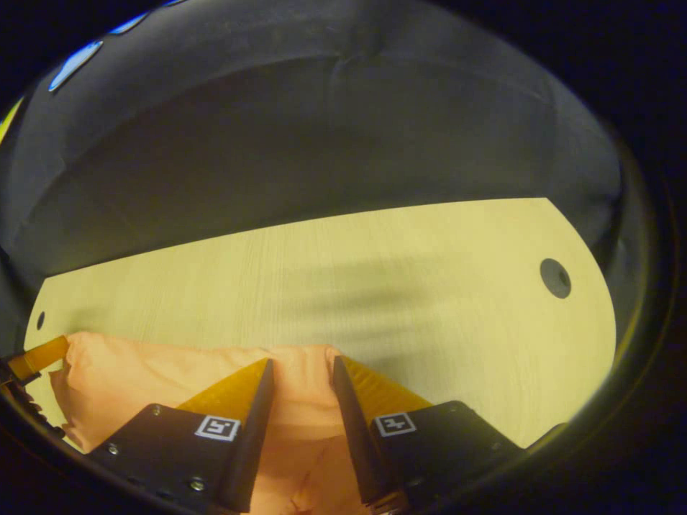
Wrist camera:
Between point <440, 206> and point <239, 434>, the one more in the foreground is point <239, 434>.
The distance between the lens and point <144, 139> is 168mm.
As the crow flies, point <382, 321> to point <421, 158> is 238mm.
